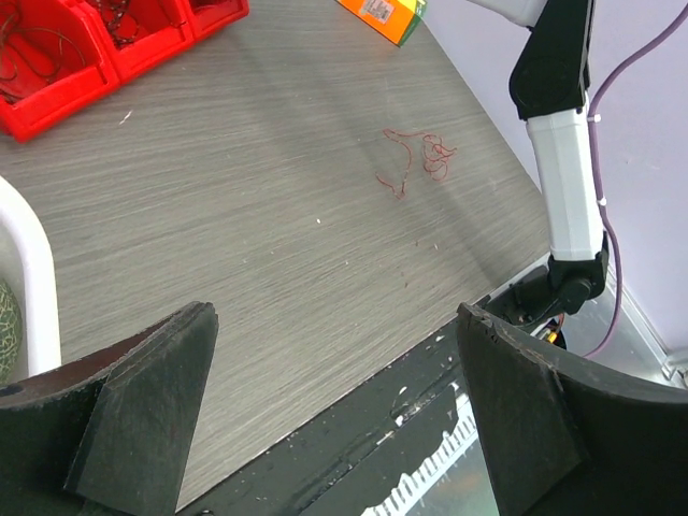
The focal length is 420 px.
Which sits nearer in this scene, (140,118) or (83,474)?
(83,474)

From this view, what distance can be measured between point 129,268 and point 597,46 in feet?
2.656

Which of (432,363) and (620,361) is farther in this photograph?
(620,361)

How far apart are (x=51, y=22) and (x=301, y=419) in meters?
0.452

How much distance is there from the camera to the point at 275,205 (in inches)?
19.56

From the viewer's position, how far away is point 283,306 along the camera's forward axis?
44.7 cm

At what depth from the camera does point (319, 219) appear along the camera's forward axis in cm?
52.0

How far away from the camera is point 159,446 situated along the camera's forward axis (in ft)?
0.335

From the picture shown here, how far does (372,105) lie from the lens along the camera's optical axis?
67.3cm

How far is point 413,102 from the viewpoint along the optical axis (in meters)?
0.735

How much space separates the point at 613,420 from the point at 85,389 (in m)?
0.088

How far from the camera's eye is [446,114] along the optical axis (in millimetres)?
772

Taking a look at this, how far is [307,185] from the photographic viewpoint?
0.535m

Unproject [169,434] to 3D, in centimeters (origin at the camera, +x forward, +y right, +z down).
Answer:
(10.8, -4.5, 4.5)

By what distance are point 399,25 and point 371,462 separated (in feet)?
2.356

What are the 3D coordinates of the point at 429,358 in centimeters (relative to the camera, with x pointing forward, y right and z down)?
(51.3, 10.3, 11.9)

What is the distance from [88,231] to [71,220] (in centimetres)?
1.7

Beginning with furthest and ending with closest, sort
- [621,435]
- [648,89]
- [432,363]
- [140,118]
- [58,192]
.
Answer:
[648,89] → [432,363] → [140,118] → [58,192] → [621,435]

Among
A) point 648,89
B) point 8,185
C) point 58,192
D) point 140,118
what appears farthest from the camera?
point 648,89

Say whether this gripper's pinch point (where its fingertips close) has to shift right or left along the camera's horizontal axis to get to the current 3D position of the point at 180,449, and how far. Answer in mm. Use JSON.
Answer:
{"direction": "left", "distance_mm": 42}

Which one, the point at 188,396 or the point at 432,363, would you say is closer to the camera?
the point at 188,396

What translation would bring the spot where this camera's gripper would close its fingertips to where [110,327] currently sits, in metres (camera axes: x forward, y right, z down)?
(0.209, -0.198, 0.039)

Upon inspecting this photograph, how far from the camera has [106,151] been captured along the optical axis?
1.388 ft

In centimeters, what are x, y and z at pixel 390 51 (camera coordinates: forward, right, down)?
(77.2, 8.4, -38.5)

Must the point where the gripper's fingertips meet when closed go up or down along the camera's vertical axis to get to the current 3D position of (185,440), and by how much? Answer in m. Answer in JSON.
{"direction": "down", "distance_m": 0.033}

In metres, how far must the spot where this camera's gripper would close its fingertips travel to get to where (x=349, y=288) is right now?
0.350

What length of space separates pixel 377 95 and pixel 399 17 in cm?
17.7
